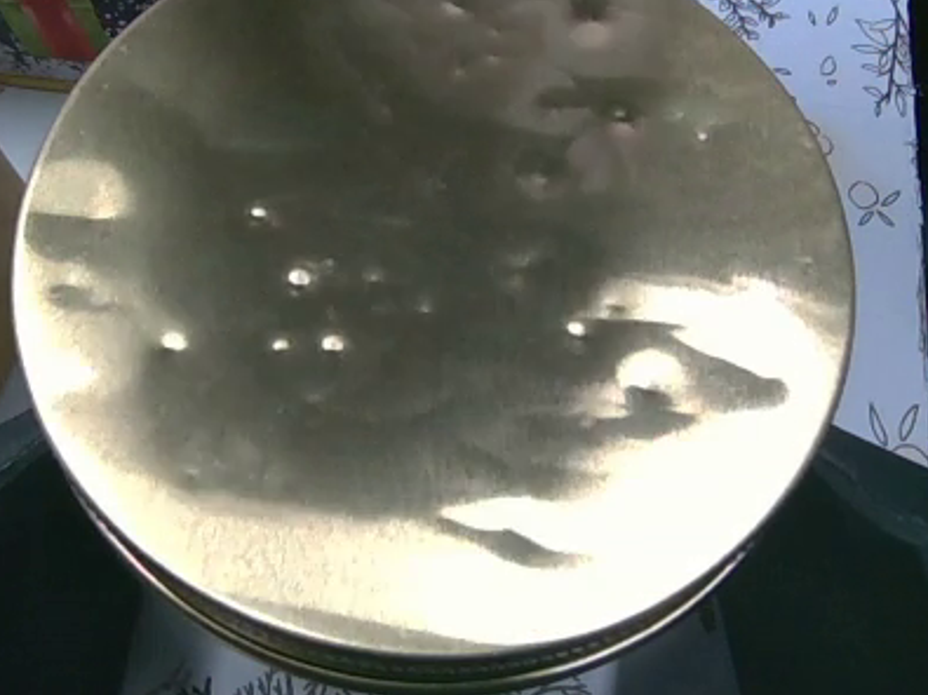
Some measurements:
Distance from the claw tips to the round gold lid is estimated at 65 mm.
